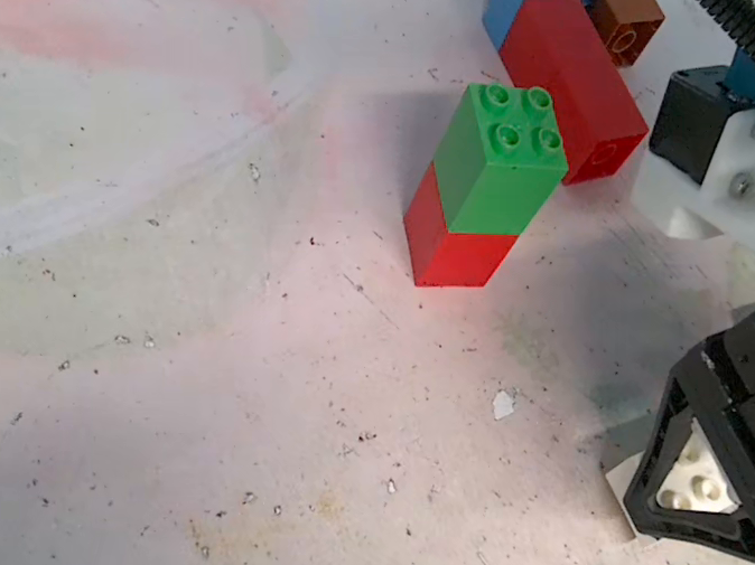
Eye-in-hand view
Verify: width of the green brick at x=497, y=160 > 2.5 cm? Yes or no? yes
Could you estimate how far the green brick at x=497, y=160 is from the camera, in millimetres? Maybe 255 mm.
